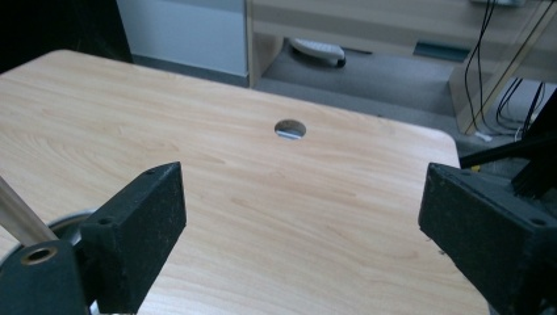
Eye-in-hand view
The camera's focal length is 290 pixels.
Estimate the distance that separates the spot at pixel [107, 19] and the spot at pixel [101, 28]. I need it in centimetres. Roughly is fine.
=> Roughly 5 centimetres in a straight line.
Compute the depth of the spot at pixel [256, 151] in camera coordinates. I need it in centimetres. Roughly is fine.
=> About 41 centimetres.
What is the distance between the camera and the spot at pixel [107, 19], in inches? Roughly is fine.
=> Depth: 53 inches.
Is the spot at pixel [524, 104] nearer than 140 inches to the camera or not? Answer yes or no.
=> Yes
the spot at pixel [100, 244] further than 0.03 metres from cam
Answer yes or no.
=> Yes
